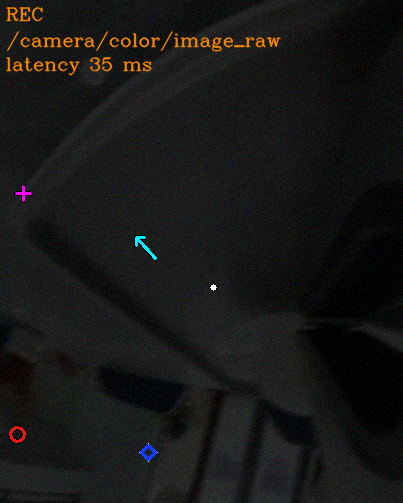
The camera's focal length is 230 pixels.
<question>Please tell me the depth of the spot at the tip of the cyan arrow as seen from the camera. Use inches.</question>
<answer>About 5.5 inches.</answer>
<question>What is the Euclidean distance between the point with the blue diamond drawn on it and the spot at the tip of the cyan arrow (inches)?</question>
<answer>About 178.1 inches.</answer>
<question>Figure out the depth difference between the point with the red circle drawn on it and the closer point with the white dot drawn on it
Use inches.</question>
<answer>About 112.9 inches.</answer>
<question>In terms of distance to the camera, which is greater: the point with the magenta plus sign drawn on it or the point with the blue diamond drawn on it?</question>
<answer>The point with the blue diamond drawn on it.</answer>
